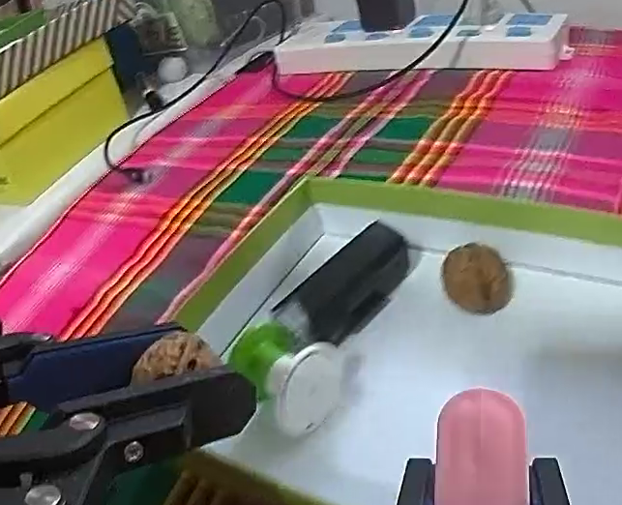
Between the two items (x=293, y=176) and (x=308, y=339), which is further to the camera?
(x=293, y=176)

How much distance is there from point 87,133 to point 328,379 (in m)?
0.427

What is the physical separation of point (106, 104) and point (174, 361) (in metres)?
0.466

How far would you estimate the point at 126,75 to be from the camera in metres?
0.666

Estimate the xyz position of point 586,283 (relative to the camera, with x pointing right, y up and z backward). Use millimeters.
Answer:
(114, -12, -228)

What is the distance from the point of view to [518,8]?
1.722 ft

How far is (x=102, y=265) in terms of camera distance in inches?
14.35

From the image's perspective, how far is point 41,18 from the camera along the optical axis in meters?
0.509

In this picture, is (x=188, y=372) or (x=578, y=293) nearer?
(x=188, y=372)

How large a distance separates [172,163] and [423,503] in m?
0.388

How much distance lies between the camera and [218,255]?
330 millimetres

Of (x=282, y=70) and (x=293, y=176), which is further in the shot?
(x=282, y=70)

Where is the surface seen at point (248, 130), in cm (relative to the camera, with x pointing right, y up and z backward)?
(-5.1, 9.4, -45.4)

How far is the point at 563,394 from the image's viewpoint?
192mm

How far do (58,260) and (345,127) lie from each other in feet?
0.721

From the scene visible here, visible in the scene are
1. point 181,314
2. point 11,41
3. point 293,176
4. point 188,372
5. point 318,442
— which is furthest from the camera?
point 11,41

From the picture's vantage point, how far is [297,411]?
0.205 metres

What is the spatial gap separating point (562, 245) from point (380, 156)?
15.5 centimetres

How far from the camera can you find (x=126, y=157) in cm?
49.2

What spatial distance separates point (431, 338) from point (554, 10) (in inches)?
17.73

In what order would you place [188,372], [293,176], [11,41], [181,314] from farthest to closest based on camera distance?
[11,41], [293,176], [181,314], [188,372]

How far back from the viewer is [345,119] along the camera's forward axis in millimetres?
424

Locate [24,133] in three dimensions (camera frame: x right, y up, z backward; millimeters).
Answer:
(-261, 110, -482)
